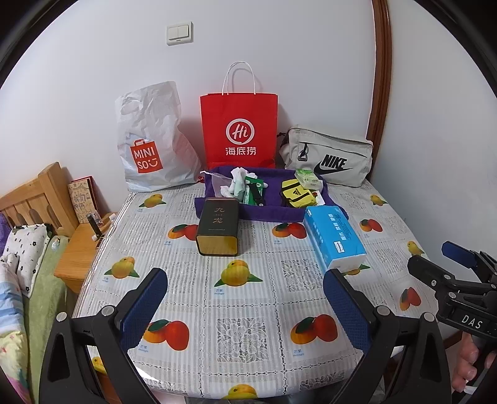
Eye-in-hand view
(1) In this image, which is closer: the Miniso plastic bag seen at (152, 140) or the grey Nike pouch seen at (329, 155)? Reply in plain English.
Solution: The Miniso plastic bag seen at (152, 140) and the grey Nike pouch seen at (329, 155) differ in depth, and the closer of them is the Miniso plastic bag.
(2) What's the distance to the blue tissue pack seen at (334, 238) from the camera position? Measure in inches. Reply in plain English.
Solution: Looking through the camera, the blue tissue pack seen at (334, 238) is about 13.5in away.
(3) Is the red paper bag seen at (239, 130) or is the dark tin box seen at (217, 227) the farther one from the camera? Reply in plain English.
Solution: Given the red paper bag seen at (239, 130) and the dark tin box seen at (217, 227), the farther one from the lens is the red paper bag.
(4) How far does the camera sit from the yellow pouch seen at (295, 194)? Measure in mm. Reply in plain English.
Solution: From the lens, the yellow pouch seen at (295, 194) is about 491mm away.
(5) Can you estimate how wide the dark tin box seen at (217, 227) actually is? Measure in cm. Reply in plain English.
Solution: The dark tin box seen at (217, 227) is roughly 7.6cm across.
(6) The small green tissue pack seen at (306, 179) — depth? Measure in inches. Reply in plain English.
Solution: In camera coordinates, the small green tissue pack seen at (306, 179) has a depth of 18.8in.
